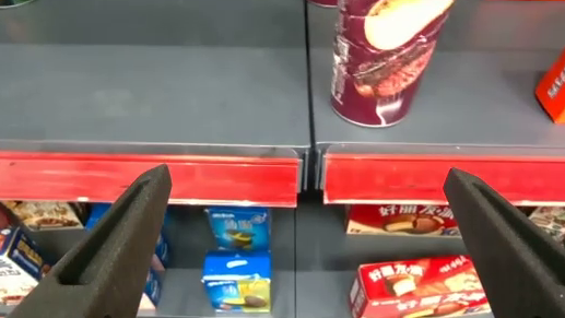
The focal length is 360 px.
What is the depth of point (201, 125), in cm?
30.2
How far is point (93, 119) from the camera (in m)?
0.298
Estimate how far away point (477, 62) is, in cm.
33.4
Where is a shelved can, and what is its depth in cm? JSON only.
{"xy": [389, 21], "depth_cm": 22.9}
